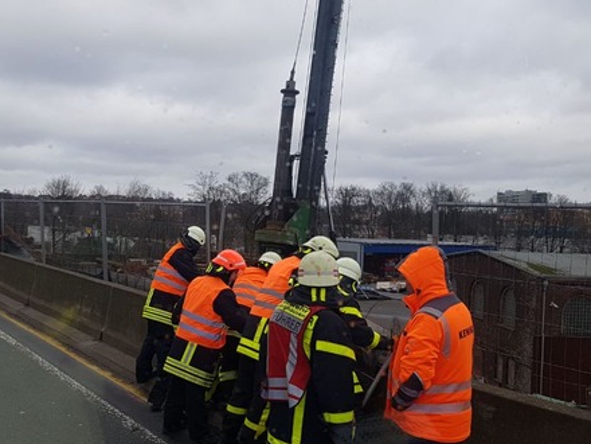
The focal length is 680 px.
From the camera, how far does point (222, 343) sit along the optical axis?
6.12 m

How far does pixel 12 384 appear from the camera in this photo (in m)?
7.62

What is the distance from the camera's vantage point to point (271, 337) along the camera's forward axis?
165 inches

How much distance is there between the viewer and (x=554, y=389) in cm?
669

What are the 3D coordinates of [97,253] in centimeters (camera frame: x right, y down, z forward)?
(-381, 61, 1272)

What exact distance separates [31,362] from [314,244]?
5.21 m

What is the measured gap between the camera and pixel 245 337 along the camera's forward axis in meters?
5.40

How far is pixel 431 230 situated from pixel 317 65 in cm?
477

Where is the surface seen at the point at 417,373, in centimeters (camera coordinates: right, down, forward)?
(66, 83, 383)

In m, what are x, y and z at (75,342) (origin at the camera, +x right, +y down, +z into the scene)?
(-3.28, 1.80, 9.87)

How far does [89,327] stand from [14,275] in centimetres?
514

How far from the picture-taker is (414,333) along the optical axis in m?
3.89

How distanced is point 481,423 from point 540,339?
1555 mm

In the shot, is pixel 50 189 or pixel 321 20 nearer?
pixel 321 20

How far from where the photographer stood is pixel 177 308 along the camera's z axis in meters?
6.56

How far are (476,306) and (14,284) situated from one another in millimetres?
11007

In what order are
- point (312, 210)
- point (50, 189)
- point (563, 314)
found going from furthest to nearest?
point (50, 189)
point (312, 210)
point (563, 314)

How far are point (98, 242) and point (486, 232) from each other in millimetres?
8367

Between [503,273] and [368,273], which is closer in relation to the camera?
[503,273]

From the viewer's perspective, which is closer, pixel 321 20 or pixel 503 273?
pixel 503 273

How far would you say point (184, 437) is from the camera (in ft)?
20.7

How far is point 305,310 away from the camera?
3.98m

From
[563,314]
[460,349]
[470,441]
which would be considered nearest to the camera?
[460,349]
